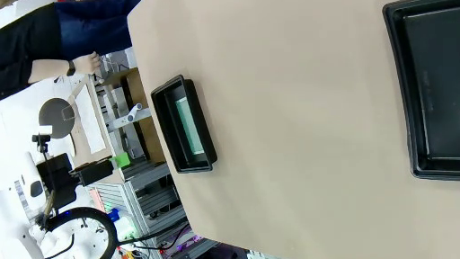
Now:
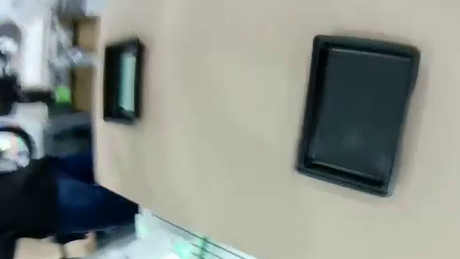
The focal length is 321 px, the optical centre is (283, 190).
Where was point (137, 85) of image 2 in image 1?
[201, 127]
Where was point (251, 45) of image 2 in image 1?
[309, 42]
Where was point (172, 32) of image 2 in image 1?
[215, 59]
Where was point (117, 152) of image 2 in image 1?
[204, 199]
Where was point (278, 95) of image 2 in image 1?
[364, 90]
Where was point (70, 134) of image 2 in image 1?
[157, 186]
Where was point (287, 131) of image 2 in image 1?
[388, 130]
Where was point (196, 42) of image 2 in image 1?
[246, 60]
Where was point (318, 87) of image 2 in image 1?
[409, 67]
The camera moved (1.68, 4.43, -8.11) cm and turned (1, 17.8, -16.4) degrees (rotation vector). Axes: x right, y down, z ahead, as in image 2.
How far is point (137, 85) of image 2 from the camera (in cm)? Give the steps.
Match in image 1: (201, 127)
Lens distortion: too large to triangulate
Estimated depth ~ 59.3 cm
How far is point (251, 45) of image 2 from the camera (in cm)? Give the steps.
Match in image 1: (309, 42)
Lens distortion: too large to triangulate
Estimated depth ~ 46.8 cm
